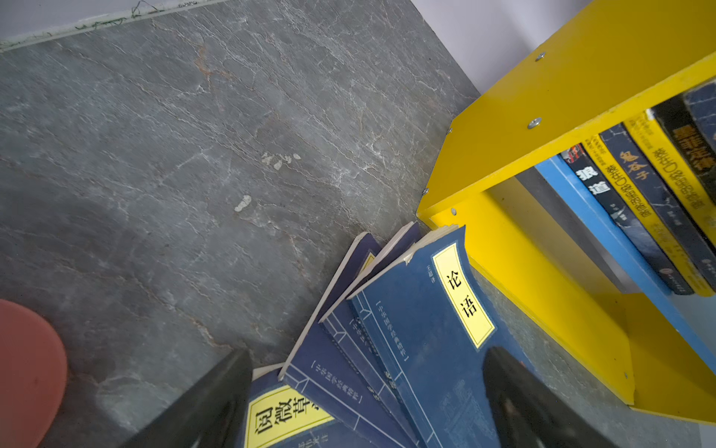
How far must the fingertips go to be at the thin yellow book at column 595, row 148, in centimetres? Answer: Roughly 22.5 centimetres.
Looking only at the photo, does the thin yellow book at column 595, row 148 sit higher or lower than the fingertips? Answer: Higher.
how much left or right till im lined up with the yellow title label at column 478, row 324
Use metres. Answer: 0.115 metres right.
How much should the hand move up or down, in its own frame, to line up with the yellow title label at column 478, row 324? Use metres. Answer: 0.106 metres down.
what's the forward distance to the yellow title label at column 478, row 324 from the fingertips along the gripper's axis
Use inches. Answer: Roughly 4.5 inches.
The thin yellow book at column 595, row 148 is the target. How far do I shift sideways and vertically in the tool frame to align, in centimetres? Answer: 17.8 centimetres right; 4.9 centimetres up.
